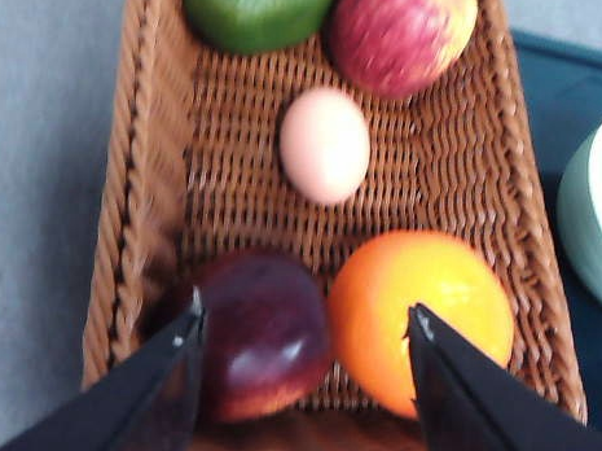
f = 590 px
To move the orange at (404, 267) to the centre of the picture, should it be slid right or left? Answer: left
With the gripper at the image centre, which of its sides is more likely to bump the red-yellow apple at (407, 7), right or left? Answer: right
